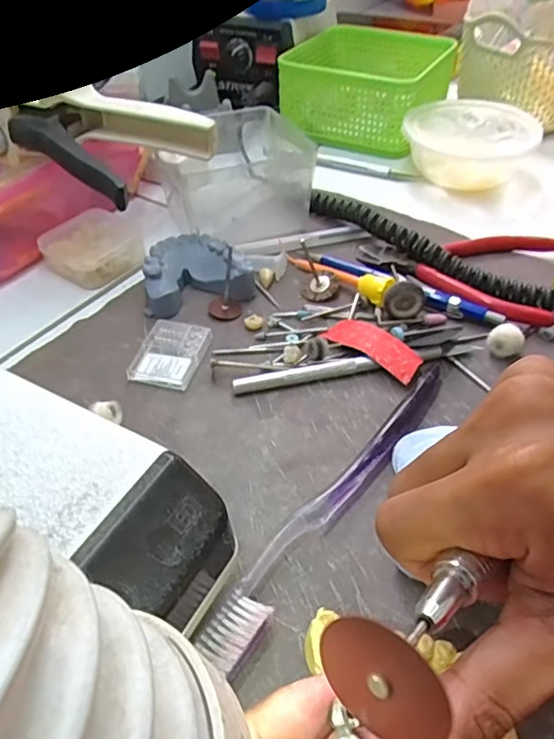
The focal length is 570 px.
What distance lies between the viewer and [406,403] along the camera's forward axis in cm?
27.9

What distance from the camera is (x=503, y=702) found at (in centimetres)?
14.0

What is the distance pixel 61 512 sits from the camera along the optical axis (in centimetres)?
17.5

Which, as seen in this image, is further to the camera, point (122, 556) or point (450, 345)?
point (450, 345)

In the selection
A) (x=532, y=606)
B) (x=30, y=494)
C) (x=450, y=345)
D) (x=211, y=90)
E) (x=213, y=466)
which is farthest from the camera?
(x=211, y=90)

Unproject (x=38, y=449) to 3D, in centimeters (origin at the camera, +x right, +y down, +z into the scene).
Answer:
(-8.1, 2.7, 19.3)

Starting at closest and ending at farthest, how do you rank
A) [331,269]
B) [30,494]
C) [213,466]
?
[30,494] < [213,466] < [331,269]

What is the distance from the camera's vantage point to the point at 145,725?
72mm

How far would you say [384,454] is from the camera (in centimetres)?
26.3

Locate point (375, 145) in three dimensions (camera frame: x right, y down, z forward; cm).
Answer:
(8.7, -19.7, 49.8)

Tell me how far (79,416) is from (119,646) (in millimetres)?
136

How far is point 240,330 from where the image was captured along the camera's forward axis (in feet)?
1.105

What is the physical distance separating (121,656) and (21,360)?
0.900 ft

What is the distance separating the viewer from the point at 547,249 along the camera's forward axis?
1.279 feet

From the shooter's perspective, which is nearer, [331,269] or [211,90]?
[331,269]

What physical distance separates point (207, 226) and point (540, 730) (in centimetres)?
34.9

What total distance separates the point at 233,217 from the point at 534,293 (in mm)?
215

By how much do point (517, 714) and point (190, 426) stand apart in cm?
18.8

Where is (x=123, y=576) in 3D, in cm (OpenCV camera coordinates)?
(-4.5, 6.1, 16.8)

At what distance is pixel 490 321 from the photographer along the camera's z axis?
12.93 inches

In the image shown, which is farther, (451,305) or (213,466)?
(451,305)

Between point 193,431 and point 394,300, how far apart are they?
0.461 feet

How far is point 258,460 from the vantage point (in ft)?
0.890
